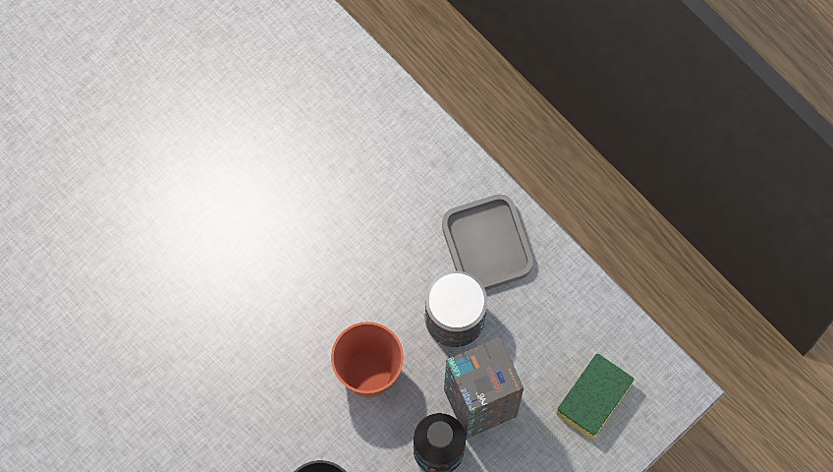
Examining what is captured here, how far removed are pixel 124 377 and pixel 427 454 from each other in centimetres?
40.0

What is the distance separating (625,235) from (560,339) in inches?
31.33

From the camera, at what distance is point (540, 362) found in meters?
3.38

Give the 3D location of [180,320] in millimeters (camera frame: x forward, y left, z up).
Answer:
(3387, 292, -104)

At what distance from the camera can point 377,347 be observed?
3.36 metres

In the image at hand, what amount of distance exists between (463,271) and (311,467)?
0.30 m

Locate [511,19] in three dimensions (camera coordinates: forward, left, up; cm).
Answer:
(402.0, -13.9, 31.7)

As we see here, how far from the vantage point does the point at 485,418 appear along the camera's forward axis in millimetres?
3260

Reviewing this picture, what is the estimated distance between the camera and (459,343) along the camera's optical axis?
3.35 m

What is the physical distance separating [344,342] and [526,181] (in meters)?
0.93

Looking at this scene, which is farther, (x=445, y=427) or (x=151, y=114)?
(x=151, y=114)

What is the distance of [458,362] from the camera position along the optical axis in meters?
3.17

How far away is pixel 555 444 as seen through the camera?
11.005 feet

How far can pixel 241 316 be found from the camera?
338.9cm

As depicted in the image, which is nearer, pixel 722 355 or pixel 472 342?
pixel 472 342

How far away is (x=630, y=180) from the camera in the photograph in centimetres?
416.2
